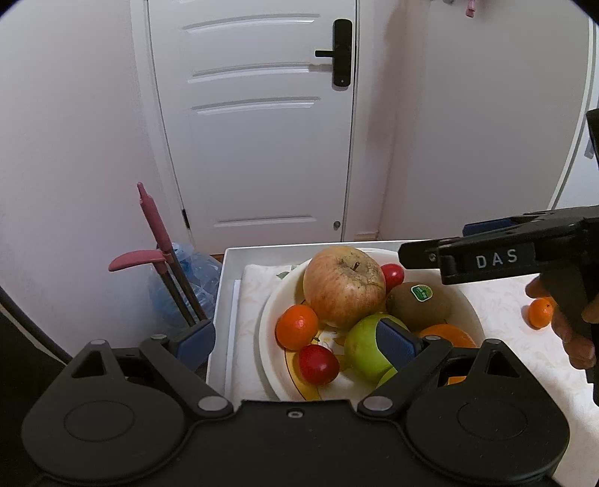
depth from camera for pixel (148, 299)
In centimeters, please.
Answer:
97.0 centimeters
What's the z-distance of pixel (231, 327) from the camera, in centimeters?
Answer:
23.8 centimeters
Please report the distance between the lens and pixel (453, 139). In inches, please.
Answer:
25.7 inches
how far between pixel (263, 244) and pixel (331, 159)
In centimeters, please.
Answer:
55.8 centimeters
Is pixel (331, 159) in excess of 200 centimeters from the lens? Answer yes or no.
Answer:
no
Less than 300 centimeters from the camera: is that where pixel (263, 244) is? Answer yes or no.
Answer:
yes
